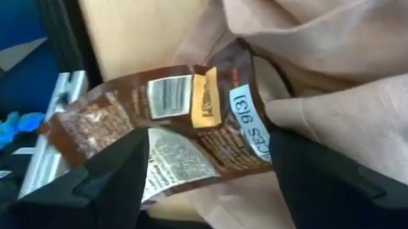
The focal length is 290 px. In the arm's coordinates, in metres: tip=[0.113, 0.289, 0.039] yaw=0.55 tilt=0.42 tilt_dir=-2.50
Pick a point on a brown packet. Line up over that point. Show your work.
Brown packet: pixel (170, 129)
Where the gripper would land: (232, 116)
Error right in the image ≈ -0.030 m
Error up in the image ≈ -0.013 m
Image right, in the arm's axes = (cos(yaw), sin(yaw)) = (cos(0.55), sin(0.55)) = (0.853, 0.523)
Image up, in the arm's axes = (-sin(yaw), cos(yaw)) = (-0.523, 0.853)
Move = error right × image right + error up × image up = -0.030 × (0.853, 0.523) + (-0.013) × (-0.523, 0.853) = (-0.019, -0.027) m
Goal = tip + move = (0.113, 0.289) + (-0.019, -0.027) = (0.094, 0.262) m
Distance to move = √((-0.019)² + (-0.027)²) = 0.033 m
Lined up before the move (within 0.02 m)? 0.033 ≥ 0.02, so no
